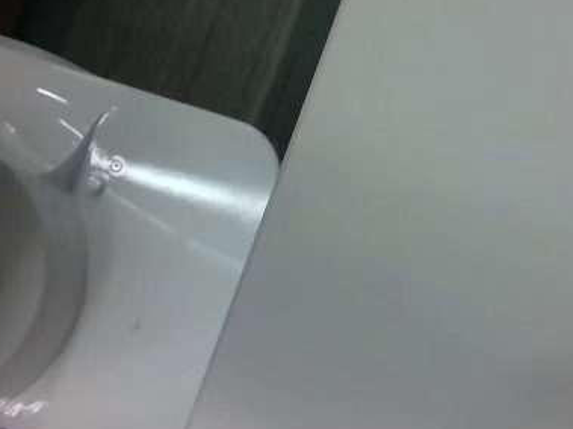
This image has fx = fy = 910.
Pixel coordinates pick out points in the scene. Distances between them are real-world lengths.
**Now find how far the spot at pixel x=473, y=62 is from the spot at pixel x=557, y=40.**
0.9 inches

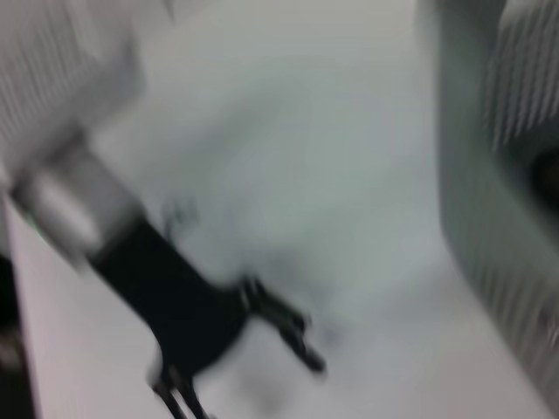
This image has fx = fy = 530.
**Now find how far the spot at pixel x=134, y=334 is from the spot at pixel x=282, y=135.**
7.9 inches

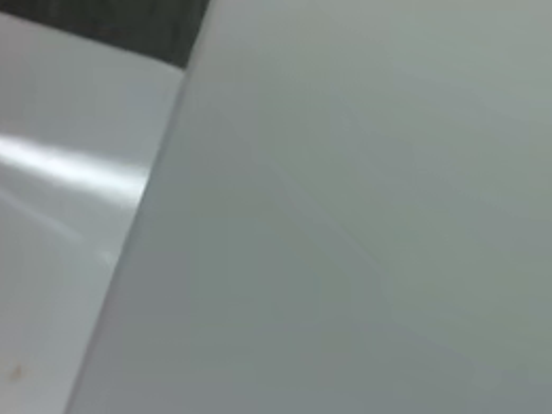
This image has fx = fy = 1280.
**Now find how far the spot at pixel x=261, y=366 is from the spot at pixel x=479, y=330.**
1.3 inches

